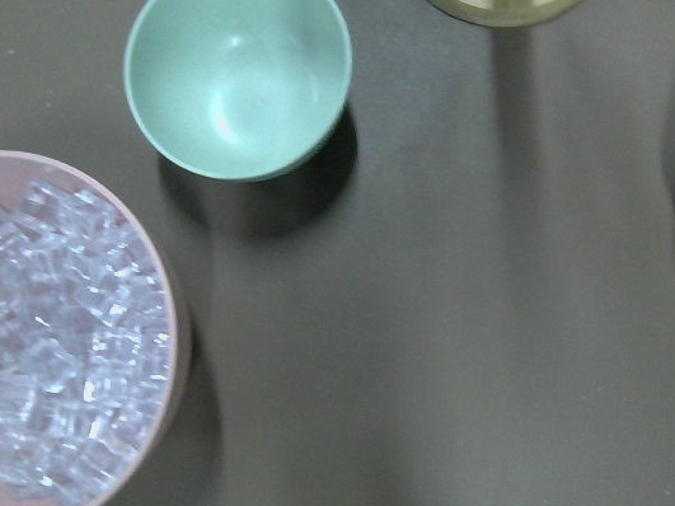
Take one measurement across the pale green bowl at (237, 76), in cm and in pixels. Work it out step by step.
Actual span ≈ 13.5 cm
Edges: (125, 87), (347, 87)
Span in pixels = 347 − 125 = 222 px
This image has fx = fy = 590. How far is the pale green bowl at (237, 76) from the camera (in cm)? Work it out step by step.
Depth = focal length × actual span ÷ span in pixels = 590 × 13.5 ÷ 222 = 35.9 cm
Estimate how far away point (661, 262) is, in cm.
36.0
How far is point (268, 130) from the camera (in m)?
0.387
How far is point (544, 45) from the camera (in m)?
0.377
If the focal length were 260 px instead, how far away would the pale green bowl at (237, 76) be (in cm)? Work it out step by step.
Depth = focal length × actual span ÷ span in pixels = 260 × 13.5 ÷ 222 = 15.8 cm
